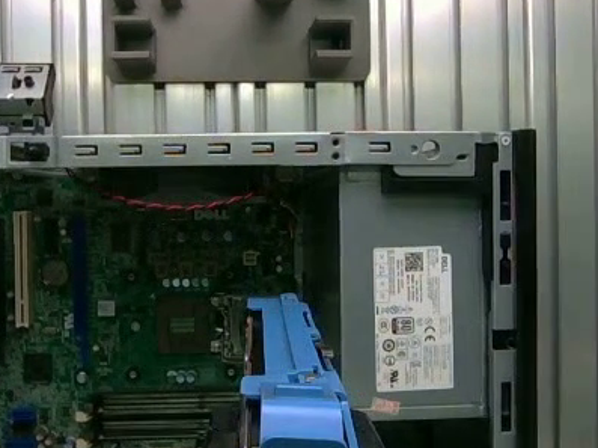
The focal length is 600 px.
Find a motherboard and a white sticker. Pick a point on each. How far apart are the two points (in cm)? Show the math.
Motherboard: at (151, 317), depth ≈ 45.3 cm
White sticker: at (413, 317), depth ≈ 32.0 cm
Difference in the image plane ≈ 16.6 cm
Depth difference = 45.3 − 32.0 = 13.3 cm
Straight-line distance = √(difference in the image plane² + depth difference²) = √(16.6² + 13.3²) = 21.3 cm
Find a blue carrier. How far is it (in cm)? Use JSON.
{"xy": [292, 414], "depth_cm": 12.2}
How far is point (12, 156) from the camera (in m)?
0.295
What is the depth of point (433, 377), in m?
0.321
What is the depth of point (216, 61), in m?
0.467
